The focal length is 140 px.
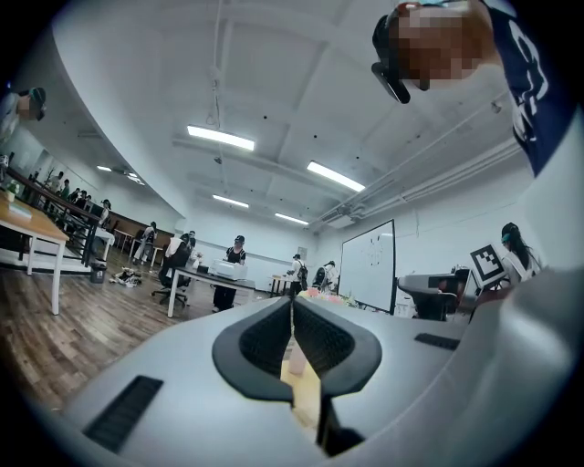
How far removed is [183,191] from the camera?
4041mm

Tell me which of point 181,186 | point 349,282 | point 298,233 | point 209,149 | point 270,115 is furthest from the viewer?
point 298,233

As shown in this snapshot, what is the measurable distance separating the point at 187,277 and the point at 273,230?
13.361ft

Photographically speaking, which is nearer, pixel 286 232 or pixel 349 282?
pixel 349 282

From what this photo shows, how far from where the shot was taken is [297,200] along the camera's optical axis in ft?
15.848

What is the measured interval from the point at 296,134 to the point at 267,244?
13.891ft

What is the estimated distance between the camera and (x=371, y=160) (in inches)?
109.37

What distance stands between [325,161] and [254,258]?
441.0cm

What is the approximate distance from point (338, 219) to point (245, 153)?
3.299m

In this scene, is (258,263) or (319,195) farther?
(258,263)

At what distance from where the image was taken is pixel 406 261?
2.351 meters

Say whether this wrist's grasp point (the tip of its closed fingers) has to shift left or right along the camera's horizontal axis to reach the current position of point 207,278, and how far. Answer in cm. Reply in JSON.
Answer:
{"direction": "left", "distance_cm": 117.0}

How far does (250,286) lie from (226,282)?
0.343 meters

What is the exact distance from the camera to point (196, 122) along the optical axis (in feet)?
7.477

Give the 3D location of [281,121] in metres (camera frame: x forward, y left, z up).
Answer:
(2.331, 0.188, 2.198)

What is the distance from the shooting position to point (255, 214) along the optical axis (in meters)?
5.802

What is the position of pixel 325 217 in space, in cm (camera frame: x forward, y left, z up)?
(474.9, -121.1, 47.9)

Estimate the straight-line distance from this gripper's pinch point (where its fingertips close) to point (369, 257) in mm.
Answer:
1665

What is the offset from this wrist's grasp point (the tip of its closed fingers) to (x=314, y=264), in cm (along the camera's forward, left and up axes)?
(612.9, -108.0, -148.5)

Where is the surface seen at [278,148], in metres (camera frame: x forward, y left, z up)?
(2.979, 0.289, 1.977)

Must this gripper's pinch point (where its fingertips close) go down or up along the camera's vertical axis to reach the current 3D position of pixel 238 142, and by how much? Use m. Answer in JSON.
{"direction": "up", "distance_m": 1.499}

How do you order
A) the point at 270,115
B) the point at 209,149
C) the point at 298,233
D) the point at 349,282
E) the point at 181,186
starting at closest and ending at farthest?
1. the point at 349,282
2. the point at 270,115
3. the point at 209,149
4. the point at 181,186
5. the point at 298,233

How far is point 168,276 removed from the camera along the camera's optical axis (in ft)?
5.999

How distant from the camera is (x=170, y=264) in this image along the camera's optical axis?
180.8 centimetres

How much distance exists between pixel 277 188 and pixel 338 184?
1911mm

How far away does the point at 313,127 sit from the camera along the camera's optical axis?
7.751ft

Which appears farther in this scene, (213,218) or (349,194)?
(213,218)
